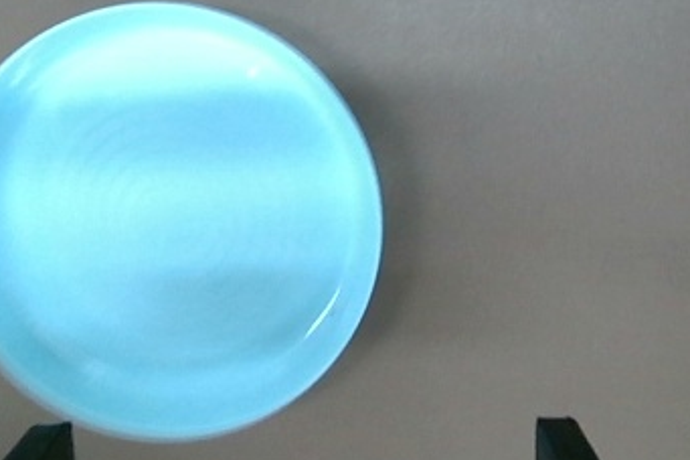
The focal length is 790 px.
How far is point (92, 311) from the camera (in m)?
0.349
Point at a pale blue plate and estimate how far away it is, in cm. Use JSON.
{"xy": [160, 215], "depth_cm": 34.4}
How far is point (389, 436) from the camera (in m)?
0.355
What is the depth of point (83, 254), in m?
0.346
